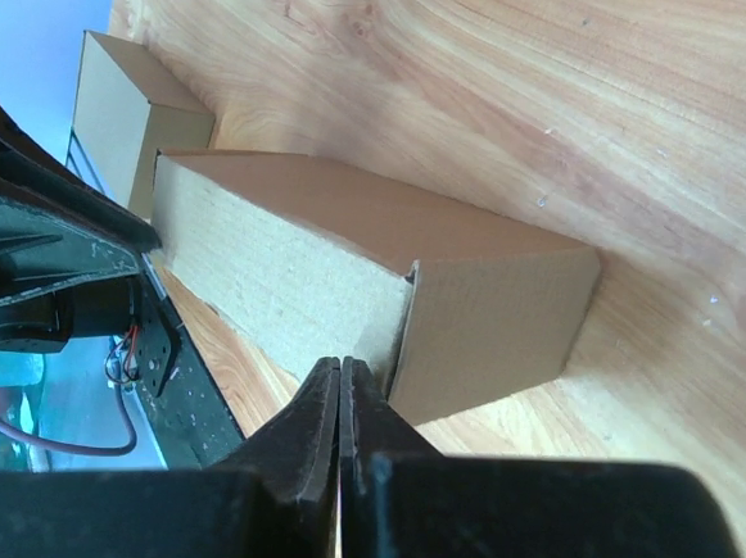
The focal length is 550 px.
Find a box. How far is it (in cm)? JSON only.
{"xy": [347, 263], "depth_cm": 15.4}
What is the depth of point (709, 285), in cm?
16.9
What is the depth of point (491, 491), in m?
0.033
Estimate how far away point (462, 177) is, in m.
0.239
